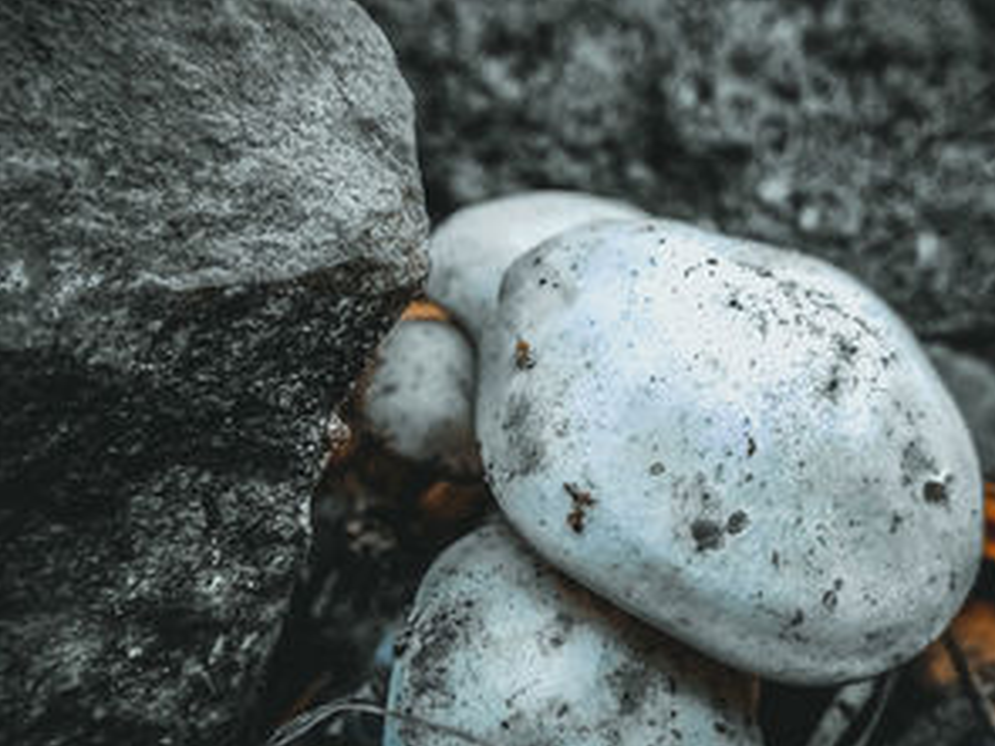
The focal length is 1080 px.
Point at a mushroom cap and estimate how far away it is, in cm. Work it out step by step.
Position in the image: (726, 450)
Endpoints: (504, 288), (956, 605)
Size in the image = √((956 − 504)² + (605 − 288)²) = 552 px
Physical size ≈ 6.2 cm
Depth = focal length × physical size / size in the image = 1080 × 6.2 / 552 = 12.1 cm
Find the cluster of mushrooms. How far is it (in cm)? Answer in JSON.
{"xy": [645, 545], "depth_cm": 11.4}
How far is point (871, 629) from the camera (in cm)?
12.1
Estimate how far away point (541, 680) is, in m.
0.123
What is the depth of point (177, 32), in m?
0.115
